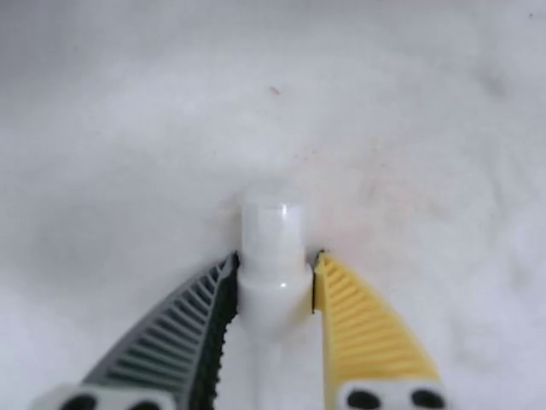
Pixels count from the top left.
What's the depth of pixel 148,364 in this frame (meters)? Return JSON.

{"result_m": 0.084}

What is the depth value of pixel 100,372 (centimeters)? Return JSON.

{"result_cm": 8.3}

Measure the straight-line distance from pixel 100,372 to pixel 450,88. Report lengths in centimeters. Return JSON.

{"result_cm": 11.6}

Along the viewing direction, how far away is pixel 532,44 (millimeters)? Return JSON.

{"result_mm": 108}

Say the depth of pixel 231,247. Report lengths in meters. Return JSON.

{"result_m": 0.127}

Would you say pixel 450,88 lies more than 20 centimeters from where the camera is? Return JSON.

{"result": false}

